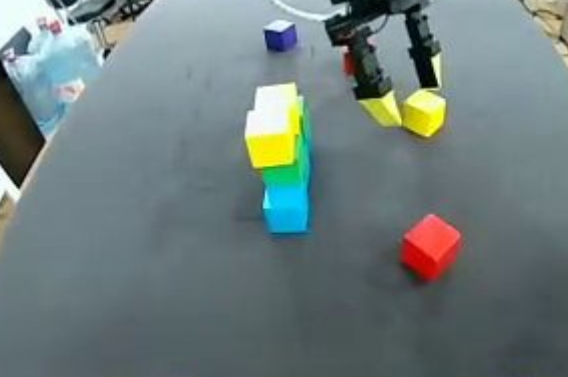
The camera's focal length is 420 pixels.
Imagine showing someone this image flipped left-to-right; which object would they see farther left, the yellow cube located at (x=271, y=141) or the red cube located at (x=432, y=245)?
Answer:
The red cube.
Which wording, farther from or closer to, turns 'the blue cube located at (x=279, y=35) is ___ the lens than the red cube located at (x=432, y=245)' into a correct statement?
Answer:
Farther from.
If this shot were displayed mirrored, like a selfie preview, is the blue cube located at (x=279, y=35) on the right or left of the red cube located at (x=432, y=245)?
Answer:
Right.
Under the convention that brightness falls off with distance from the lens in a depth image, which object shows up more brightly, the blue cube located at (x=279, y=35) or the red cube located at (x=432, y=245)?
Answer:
The red cube.
